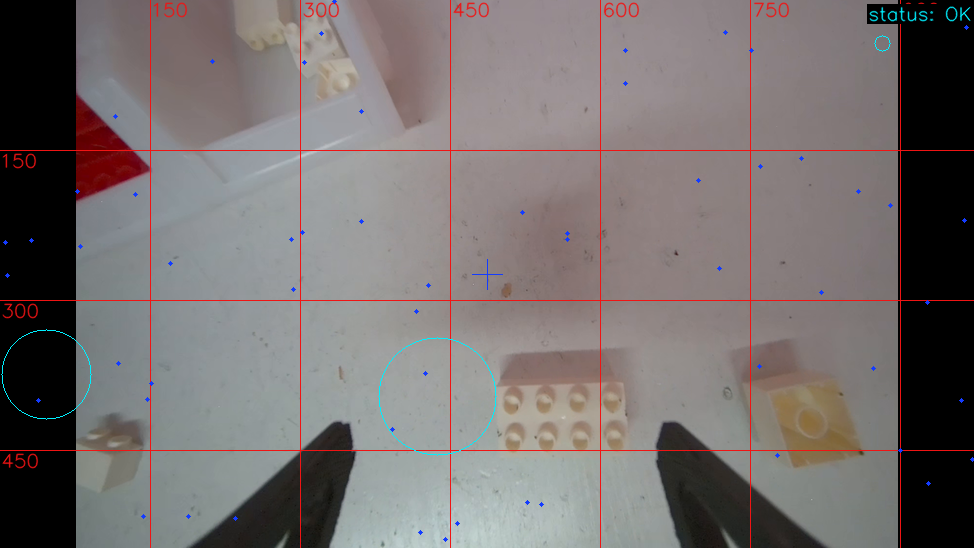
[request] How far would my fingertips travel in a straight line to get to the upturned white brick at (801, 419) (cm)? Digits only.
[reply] 14.7
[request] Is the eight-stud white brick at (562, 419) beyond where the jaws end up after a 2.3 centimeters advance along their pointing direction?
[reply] yes
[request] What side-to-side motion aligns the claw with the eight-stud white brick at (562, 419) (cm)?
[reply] 3.2 right
